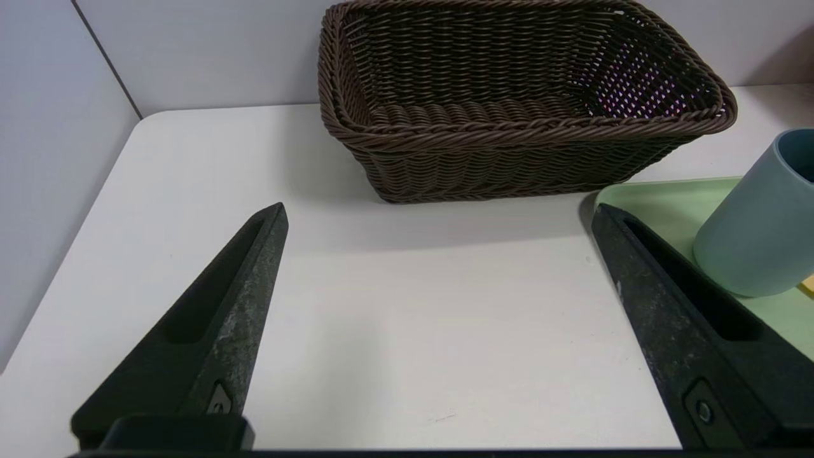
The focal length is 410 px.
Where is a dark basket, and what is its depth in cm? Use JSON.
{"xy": [508, 127], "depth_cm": 26.4}
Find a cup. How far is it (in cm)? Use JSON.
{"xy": [760, 222], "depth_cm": 25.4}
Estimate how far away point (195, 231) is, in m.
0.334
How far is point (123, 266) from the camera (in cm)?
31.1
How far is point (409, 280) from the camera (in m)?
0.306
